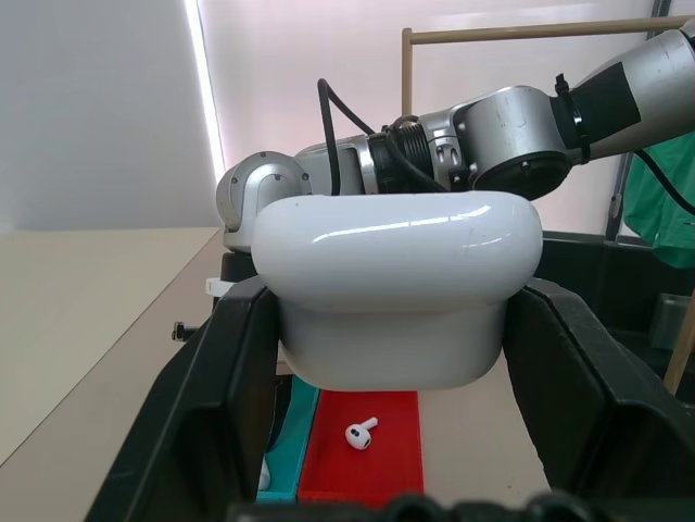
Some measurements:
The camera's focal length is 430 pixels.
distant one of the spot at (584, 111), the spot at (495, 358):
spot at (584, 111)
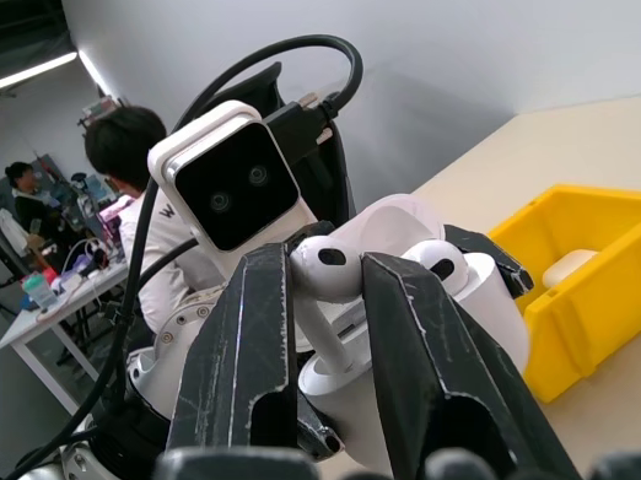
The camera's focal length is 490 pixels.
distant one of the spot at (256, 240), the spot at (375, 240):
spot at (256, 240)
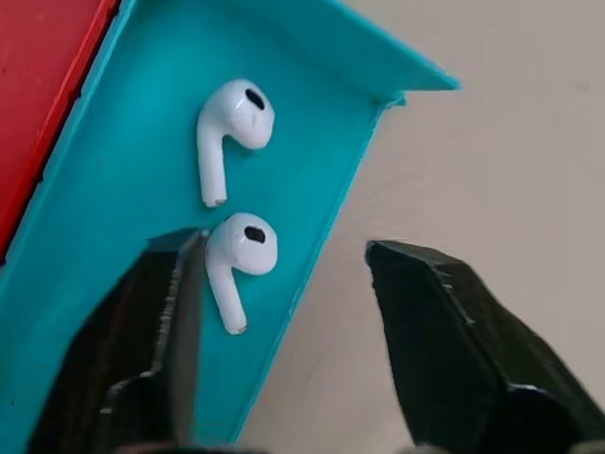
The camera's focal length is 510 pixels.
distant one of the spot at (529, 344), the spot at (16, 238):
spot at (16, 238)
